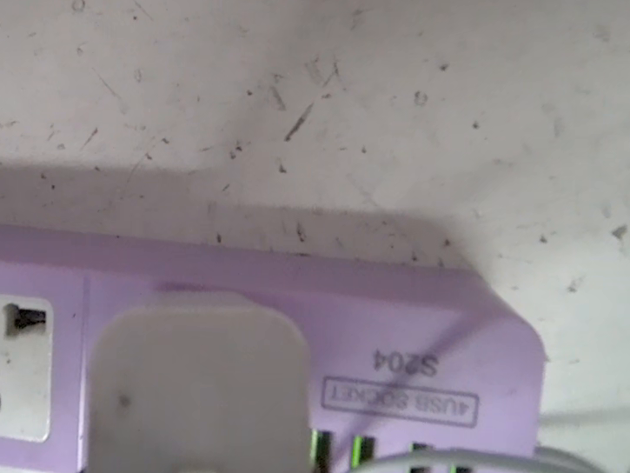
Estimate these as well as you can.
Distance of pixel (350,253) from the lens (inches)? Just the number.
6.5
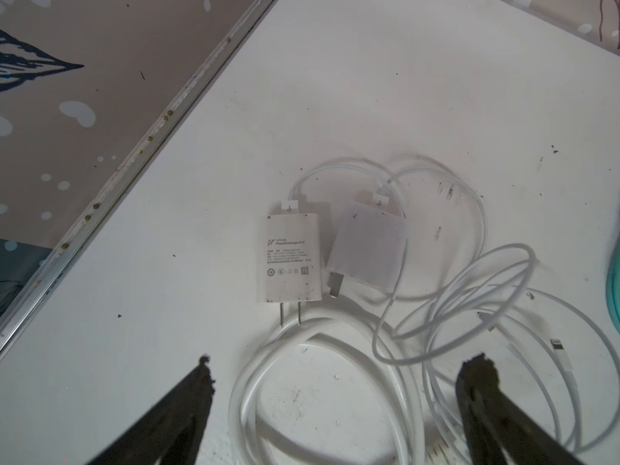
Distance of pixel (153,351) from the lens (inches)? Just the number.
8.0
